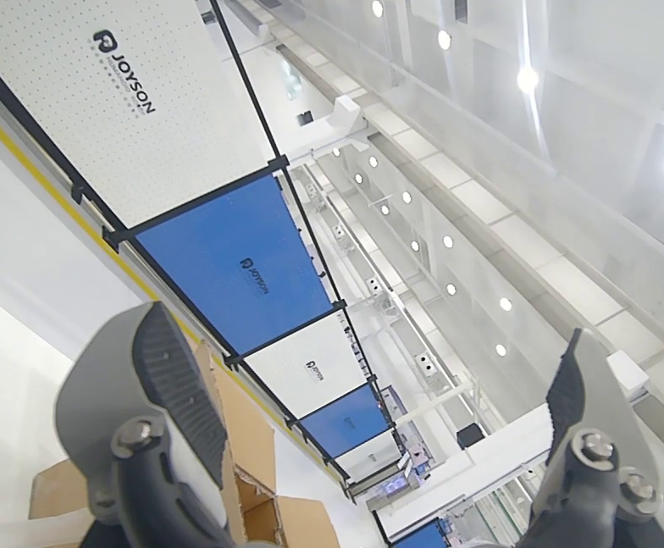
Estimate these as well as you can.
Q: Which object, the spot at pixel (543, 185) or the spot at pixel (607, 13), has more distance to the camera?
A: It would be the spot at pixel (543, 185).
Q: Which is farther out, the spot at pixel (80, 232) or the spot at pixel (642, 316)?
A: The spot at pixel (642, 316), it's more distant.
Q: how far the spot at pixel (607, 13) from the spot at pixel (578, 111)
(Unit: m)
A: approx 1.00 m
